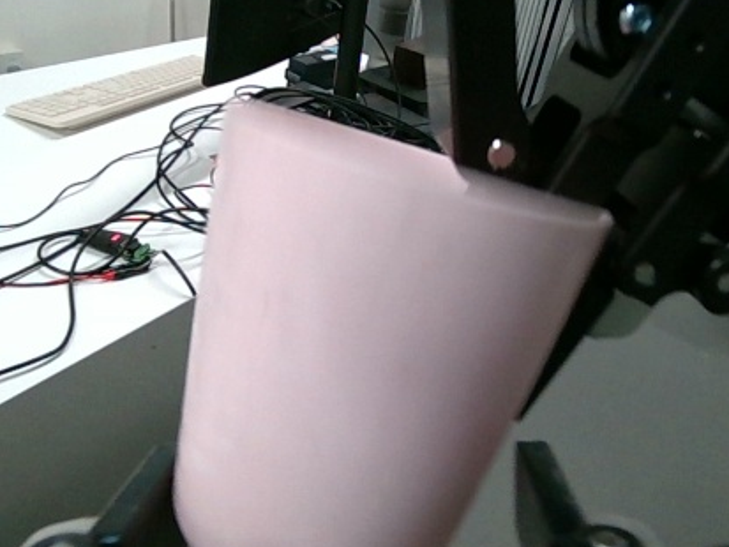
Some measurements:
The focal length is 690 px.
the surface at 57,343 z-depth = 0.71 m
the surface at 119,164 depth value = 1.02 m
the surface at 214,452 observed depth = 0.12 m
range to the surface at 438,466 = 0.11 m
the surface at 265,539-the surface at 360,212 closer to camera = the surface at 360,212
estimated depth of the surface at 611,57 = 0.10 m
